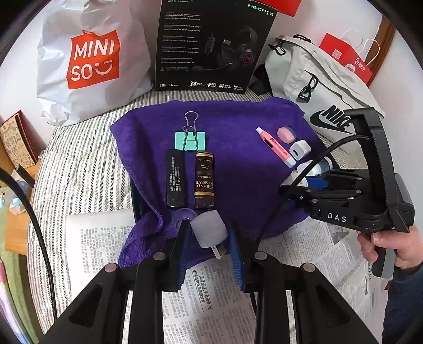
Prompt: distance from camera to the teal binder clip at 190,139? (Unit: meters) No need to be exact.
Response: about 0.21 m

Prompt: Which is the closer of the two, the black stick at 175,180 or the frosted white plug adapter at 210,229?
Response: the frosted white plug adapter

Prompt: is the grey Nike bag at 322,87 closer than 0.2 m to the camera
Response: no

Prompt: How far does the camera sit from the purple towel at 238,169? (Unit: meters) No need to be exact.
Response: about 0.22 m

